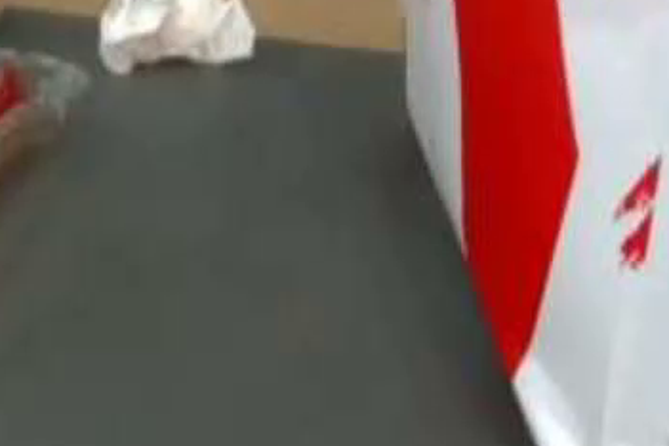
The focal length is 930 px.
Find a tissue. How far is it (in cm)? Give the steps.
Location: (161, 20)
Edges: (102, 23), (251, 18)
Span in the image = √((251 − 102)² + (23 − 18)²) = 149 px
Actual span ≈ 8.9 cm
Depth = focal length × actual span ÷ span in the image = 930 × 8.9 ÷ 149 = 55.6 cm
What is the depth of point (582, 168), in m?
0.260
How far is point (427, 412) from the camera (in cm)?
32.8
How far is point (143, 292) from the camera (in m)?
0.367
